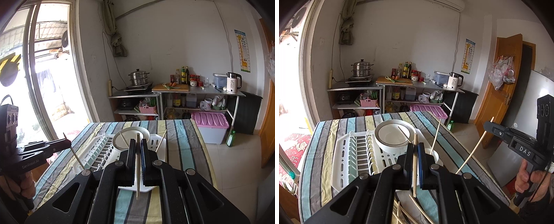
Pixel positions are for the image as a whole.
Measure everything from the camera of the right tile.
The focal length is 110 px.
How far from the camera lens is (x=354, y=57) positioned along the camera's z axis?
1.20m

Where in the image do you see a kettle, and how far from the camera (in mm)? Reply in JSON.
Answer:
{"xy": [454, 81], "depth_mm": 1292}

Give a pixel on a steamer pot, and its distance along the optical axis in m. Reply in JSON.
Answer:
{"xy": [362, 69], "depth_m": 1.085}

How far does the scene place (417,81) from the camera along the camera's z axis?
1.47m

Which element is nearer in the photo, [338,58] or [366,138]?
[366,138]

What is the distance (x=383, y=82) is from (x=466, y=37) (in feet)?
5.49

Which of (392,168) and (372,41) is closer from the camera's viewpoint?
(392,168)

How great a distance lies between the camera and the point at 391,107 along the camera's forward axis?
1.58 metres

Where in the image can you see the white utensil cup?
(434, 155)

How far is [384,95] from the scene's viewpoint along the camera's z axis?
122.2 centimetres

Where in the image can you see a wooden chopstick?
(414, 172)

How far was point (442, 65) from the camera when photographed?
157.8cm

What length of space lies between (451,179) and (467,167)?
0.39m

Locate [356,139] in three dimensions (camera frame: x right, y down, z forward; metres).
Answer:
(-0.251, 0.092, 0.401)

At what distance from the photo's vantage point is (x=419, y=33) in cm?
123.6

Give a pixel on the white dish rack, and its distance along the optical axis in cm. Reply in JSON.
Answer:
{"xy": [348, 155], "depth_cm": 32.3}

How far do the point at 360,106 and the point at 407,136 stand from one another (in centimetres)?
107.1

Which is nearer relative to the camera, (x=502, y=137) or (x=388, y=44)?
(x=502, y=137)

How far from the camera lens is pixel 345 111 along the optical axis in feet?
4.33

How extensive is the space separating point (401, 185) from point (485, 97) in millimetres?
2272

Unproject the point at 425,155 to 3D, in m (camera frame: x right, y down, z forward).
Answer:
(0.010, 0.034, 0.094)

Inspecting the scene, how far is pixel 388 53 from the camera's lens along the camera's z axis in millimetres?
1317

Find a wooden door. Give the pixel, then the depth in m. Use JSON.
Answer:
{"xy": [501, 86], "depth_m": 1.175}
